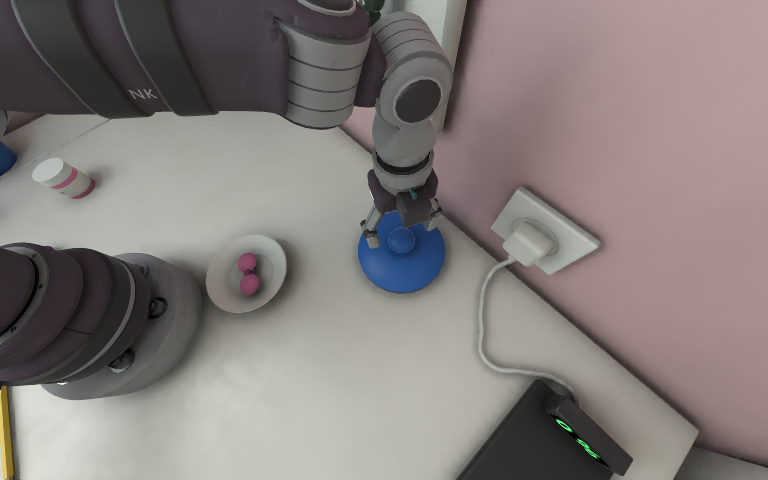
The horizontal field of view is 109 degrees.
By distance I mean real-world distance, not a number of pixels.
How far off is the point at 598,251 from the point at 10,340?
0.497 metres

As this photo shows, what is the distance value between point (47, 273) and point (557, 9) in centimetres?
43.3

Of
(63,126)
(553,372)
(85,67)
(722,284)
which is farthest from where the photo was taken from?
(63,126)

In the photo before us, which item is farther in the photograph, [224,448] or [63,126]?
[63,126]

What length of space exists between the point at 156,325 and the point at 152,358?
0.118ft

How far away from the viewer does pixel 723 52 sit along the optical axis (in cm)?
12.4

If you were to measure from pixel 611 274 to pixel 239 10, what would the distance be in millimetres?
326

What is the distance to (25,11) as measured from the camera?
0.082 metres

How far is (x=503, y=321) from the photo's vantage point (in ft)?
1.140

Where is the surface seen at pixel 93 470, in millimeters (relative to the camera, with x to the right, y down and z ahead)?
(-323, 256, 305)

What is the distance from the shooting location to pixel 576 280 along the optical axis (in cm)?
29.6

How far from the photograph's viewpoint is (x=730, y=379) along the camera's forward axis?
23.2cm

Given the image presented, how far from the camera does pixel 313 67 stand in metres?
0.109

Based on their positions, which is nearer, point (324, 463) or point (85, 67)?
point (85, 67)

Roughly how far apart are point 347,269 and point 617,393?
351 millimetres

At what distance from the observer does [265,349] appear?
0.348 m

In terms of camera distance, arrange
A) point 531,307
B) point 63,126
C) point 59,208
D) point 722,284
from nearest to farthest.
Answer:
1. point 722,284
2. point 531,307
3. point 59,208
4. point 63,126

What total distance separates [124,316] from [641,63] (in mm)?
460

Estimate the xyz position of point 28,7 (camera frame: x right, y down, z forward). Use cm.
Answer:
(-10.6, -7.0, 8.2)

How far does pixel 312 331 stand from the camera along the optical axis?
0.354 metres

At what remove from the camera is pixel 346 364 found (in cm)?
33.6

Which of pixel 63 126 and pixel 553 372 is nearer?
pixel 553 372

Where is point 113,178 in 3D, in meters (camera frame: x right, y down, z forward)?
(-0.466, -0.106, 0.472)
